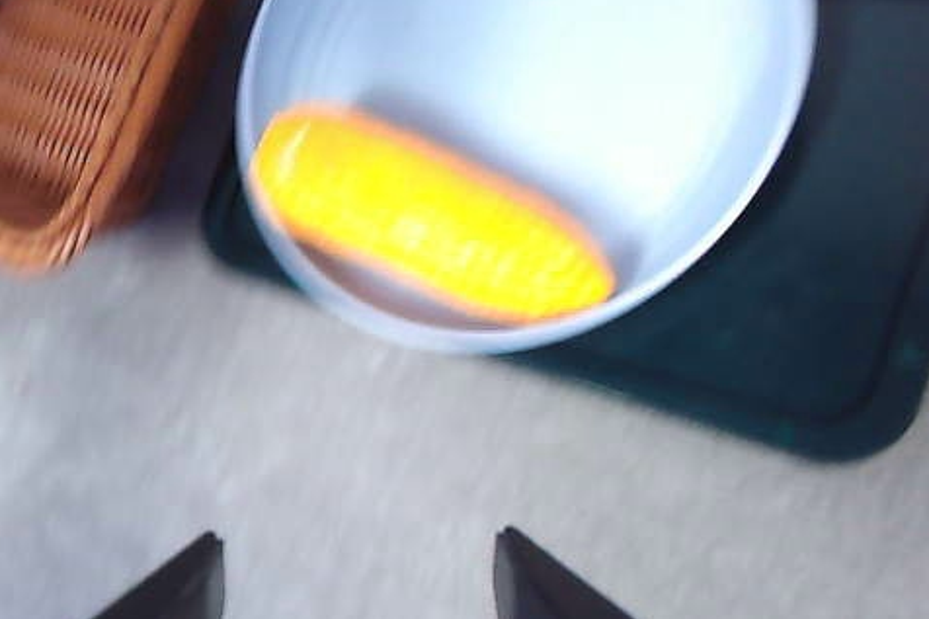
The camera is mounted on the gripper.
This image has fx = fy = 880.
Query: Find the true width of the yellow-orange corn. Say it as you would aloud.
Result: two inches
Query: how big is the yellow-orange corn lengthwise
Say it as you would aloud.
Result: five inches
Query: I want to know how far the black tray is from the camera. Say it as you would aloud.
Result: eleven inches
